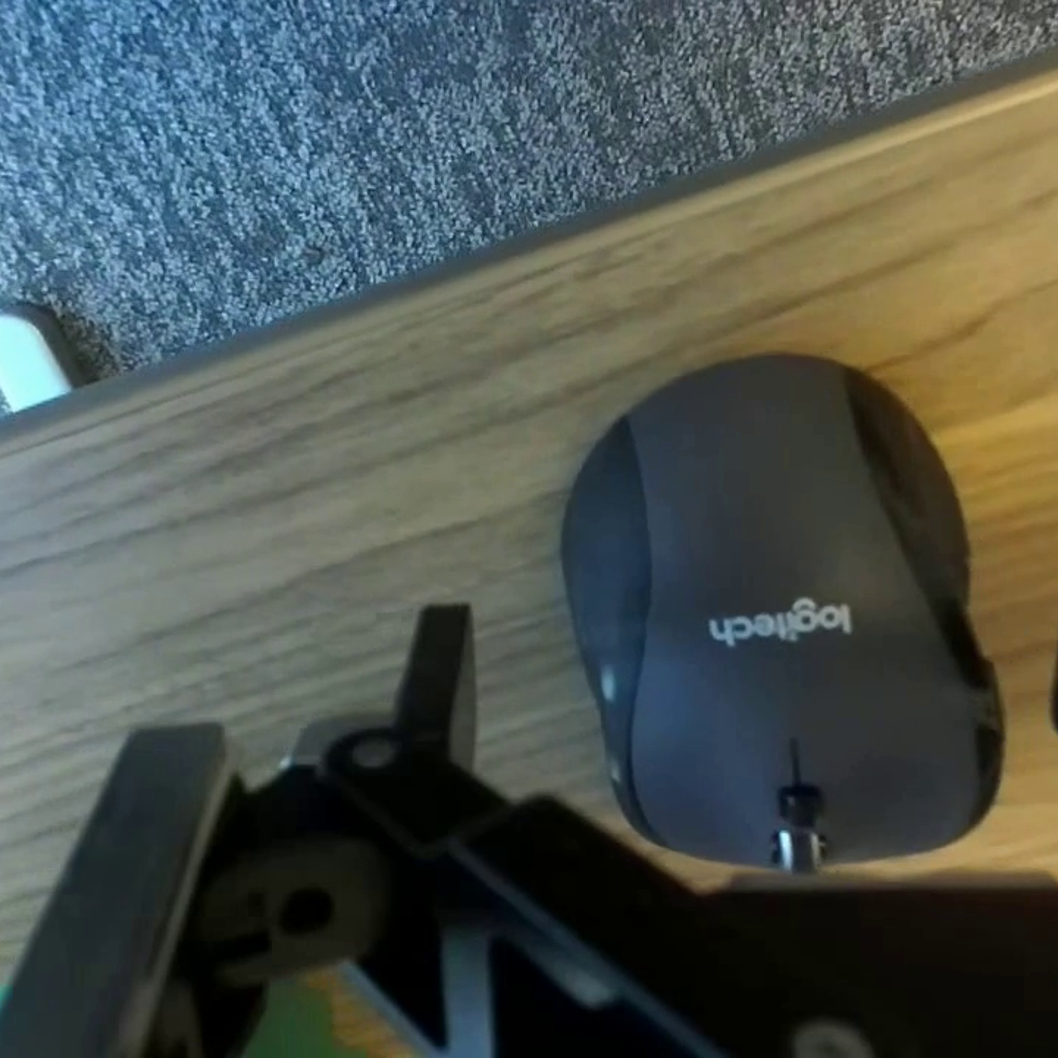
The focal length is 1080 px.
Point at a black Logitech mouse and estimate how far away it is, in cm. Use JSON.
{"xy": [789, 673], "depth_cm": 15.6}
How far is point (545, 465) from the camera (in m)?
0.191
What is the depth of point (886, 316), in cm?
17.7
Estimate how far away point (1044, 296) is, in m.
0.174
